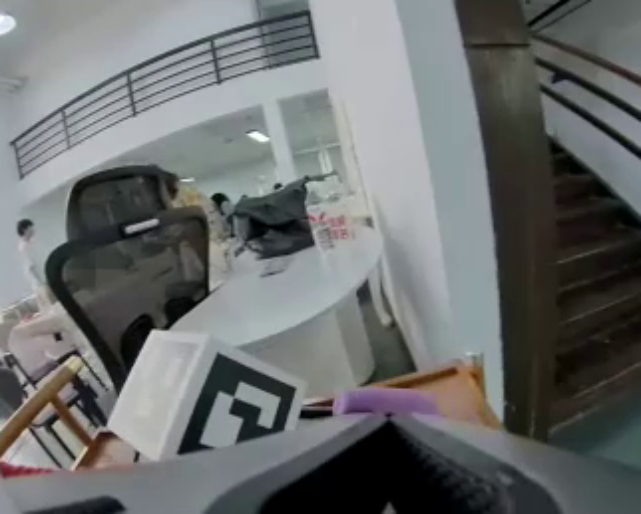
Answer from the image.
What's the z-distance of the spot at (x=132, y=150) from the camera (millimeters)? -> Somewhere near 4534 mm.
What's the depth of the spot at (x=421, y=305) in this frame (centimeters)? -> Looks like 81.5 cm.
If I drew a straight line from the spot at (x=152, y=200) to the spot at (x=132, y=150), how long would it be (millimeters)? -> That's roughly 4790 mm.
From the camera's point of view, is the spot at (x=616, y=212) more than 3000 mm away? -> no
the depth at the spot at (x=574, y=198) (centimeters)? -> About 137.1 cm from the camera.
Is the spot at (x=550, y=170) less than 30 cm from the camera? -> no
